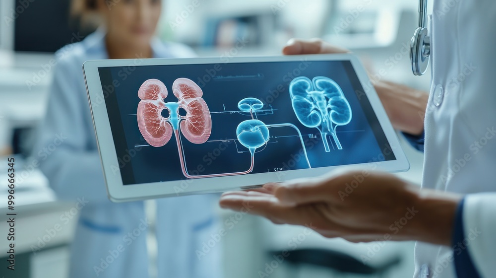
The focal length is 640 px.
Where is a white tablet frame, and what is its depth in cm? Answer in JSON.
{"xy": [221, 180], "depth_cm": 56.2}
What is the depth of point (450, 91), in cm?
51.4
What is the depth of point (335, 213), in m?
0.480
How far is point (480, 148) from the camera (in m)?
0.492
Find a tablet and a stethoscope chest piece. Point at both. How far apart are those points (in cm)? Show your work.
Tablet: pixel (234, 121), depth ≈ 59.1 cm
Stethoscope chest piece: pixel (420, 51), depth ≈ 56.2 cm
Offset in the image plane ≈ 17.4 cm
Depth offset = 59.1 − 56.2 = 2.9 cm
Total distance = √(offset in the image plane² + depth offset²) = √(17.4² + 2.9²) = 17.6 cm
